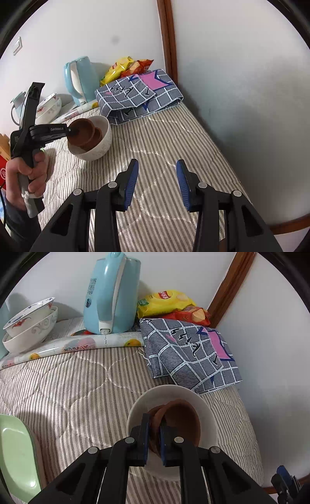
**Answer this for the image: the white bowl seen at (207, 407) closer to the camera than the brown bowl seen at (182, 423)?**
no

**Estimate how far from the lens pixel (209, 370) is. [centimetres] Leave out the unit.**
25.4

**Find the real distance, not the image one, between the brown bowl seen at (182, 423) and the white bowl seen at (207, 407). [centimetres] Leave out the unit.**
5.1

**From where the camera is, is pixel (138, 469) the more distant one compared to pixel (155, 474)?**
yes

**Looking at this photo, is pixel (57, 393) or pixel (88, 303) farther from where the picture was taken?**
pixel (88, 303)

